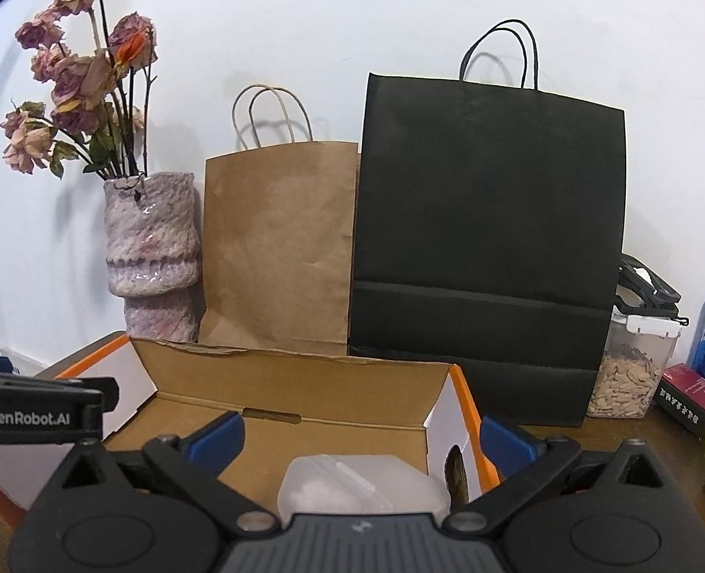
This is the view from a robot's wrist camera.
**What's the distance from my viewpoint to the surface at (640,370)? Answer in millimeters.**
The camera is 291 millimeters from the surface at (640,370).

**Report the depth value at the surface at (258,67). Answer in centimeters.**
Close to 41.7 centimeters.

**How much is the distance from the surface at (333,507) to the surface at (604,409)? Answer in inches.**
About 13.1 inches.

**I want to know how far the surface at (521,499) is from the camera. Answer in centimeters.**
The depth is 5.6 centimeters.

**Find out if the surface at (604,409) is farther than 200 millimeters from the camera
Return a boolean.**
True

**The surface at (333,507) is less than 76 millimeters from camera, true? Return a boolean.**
False

